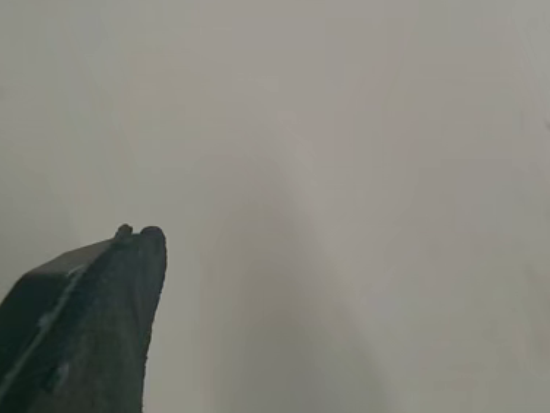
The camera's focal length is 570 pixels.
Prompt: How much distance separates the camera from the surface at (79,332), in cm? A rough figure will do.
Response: ~7 centimetres

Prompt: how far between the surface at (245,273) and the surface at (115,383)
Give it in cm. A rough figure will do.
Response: ~7 centimetres

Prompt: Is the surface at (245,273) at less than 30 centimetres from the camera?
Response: Yes

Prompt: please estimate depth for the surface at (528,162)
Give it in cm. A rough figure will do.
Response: ~19 centimetres

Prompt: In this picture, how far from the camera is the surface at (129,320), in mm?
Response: ~84 millimetres

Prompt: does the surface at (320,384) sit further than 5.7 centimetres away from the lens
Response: Yes

